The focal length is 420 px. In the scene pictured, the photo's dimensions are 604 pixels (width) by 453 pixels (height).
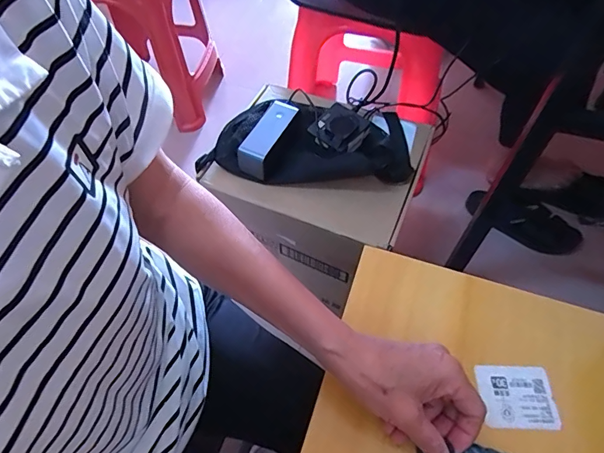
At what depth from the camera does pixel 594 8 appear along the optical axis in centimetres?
67.0

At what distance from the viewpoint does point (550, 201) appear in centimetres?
116.4

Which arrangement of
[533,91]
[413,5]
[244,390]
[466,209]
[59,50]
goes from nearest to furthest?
[59,50] < [244,390] < [533,91] < [413,5] < [466,209]

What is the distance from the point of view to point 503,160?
1062mm

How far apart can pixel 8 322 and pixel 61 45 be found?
0.468 ft

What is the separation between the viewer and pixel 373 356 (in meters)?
0.31

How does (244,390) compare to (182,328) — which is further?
(244,390)

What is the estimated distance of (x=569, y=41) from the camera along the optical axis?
2.498ft

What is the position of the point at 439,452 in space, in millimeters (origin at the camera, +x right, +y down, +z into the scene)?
(100, 165, 314)

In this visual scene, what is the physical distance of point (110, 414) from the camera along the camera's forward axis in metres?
0.29

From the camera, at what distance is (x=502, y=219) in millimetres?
1074

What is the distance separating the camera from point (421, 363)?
311 mm

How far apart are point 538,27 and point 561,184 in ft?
1.67

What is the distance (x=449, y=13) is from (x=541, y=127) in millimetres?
313

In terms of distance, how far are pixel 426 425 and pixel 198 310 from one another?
0.834ft

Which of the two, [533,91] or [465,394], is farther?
[533,91]

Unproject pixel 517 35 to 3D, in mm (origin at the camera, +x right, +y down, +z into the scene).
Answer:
(414, -366, 836)

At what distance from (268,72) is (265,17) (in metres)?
0.27

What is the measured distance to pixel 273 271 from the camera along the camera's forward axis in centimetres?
34.6

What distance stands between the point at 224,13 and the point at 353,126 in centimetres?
162.2

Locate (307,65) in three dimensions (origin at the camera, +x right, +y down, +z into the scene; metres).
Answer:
(0.012, -0.373, 0.979)

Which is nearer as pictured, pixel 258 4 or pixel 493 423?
pixel 493 423

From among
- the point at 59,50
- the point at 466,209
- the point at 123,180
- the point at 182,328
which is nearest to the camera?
the point at 59,50
